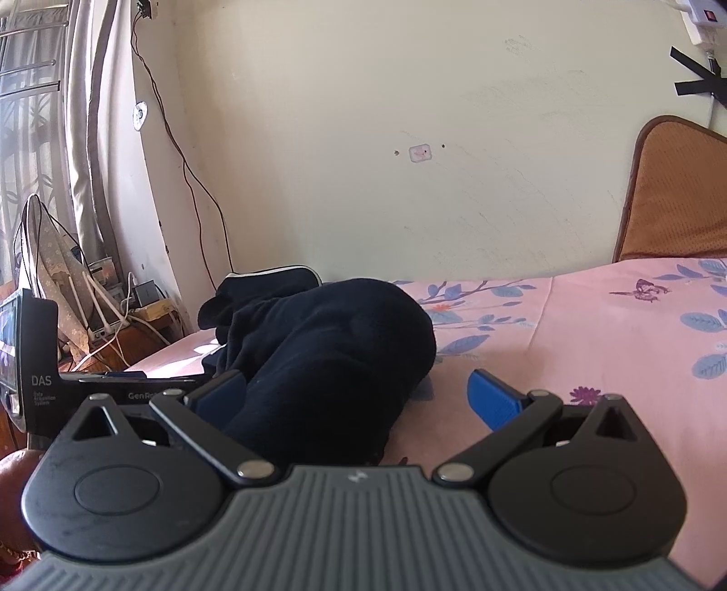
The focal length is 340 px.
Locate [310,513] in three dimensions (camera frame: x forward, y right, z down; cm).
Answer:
(4.6, -0.8, 3.5)

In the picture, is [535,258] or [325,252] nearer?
[535,258]

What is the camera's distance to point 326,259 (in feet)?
2.254

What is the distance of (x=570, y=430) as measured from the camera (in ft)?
0.253

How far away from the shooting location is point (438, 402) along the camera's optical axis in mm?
242

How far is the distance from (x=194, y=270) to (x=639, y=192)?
1007 mm

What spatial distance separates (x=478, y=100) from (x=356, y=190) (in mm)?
269

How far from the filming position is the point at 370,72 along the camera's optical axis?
482 millimetres

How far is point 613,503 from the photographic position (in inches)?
1.51

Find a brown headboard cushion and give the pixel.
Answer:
[677, 196]

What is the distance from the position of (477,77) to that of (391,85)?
144 mm

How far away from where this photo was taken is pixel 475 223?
493 millimetres

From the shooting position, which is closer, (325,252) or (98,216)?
(325,252)

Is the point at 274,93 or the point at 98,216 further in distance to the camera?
the point at 98,216

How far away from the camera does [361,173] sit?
57.1 cm

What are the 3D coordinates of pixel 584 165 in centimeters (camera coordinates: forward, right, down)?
(36.5, 31.3, -18.0)

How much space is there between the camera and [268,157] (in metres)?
0.675

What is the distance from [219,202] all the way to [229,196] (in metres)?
0.055
